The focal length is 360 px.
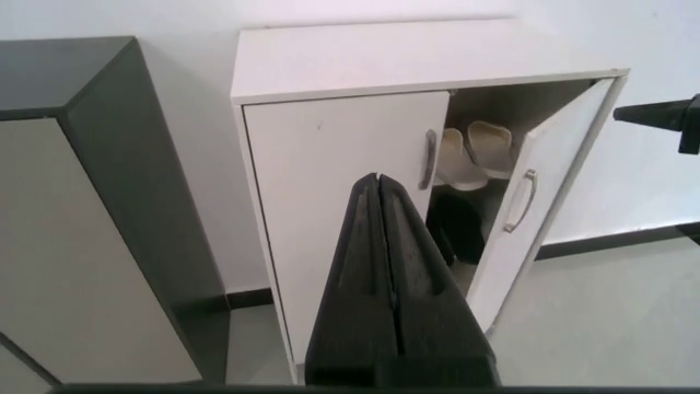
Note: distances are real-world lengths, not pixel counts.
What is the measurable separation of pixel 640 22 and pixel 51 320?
1190 millimetres

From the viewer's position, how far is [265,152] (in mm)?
411

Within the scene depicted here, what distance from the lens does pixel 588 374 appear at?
913 mm

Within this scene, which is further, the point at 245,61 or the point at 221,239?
the point at 221,239

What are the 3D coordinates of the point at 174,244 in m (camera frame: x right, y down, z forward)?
(-0.302, 0.074, 0.634)

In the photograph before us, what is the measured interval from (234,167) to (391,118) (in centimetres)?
43.1

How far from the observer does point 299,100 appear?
37.9 cm

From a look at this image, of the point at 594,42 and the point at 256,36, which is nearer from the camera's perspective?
the point at 256,36

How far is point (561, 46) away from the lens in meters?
0.518

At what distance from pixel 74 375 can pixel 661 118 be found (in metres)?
0.941

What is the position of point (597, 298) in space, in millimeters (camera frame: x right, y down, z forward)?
(745, 283, 1055)

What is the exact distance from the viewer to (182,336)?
63.4 centimetres

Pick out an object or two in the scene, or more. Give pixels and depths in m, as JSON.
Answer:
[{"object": "white cabinet", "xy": [405, 55], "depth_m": 0.471}]

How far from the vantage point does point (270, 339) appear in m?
0.974

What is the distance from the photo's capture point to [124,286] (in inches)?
20.34

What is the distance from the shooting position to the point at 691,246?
3.877 feet

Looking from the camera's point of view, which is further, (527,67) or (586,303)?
(586,303)

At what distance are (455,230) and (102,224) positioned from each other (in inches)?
24.84
